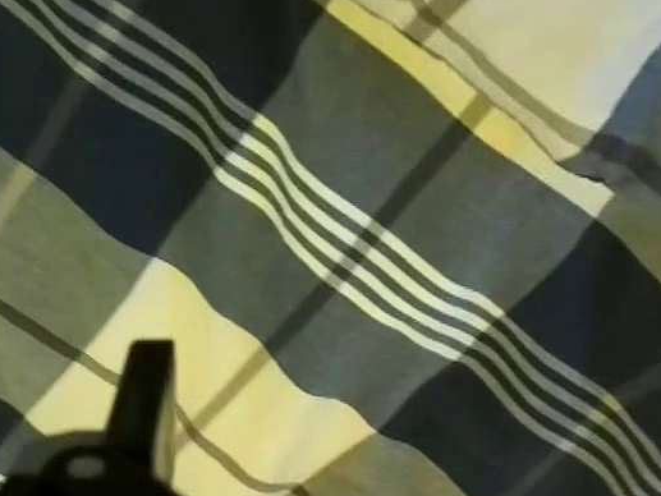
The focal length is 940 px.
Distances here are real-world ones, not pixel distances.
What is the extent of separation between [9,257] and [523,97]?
26.6cm

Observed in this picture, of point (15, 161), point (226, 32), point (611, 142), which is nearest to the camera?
point (611, 142)

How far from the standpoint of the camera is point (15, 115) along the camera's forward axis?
0.426 metres

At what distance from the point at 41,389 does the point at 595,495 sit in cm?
30.3

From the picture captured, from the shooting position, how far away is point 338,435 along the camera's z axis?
1.636 feet

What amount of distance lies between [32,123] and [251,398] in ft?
0.593

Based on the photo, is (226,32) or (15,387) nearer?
(226,32)

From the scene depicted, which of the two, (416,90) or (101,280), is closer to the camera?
(416,90)

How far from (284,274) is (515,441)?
0.492 feet

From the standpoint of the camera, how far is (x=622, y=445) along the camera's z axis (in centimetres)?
48.3

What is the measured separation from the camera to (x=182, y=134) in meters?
0.428

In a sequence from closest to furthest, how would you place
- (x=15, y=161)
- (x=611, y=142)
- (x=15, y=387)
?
(x=611, y=142) < (x=15, y=161) < (x=15, y=387)

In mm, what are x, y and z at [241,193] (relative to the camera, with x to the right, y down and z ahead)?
(-42, -25, 438)

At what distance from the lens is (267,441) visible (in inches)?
19.98

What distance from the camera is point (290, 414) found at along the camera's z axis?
0.495m

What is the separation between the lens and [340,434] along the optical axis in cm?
49.9

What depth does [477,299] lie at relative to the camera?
448mm

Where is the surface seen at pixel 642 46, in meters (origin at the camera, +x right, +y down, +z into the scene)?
(0.108, -0.070, 0.341)

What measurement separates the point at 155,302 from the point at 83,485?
36.8 centimetres

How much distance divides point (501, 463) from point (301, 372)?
0.116 meters

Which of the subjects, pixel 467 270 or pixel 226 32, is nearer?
pixel 226 32

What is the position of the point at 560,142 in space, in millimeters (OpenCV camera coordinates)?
(86, -40, 367)

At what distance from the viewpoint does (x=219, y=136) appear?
42.4 centimetres
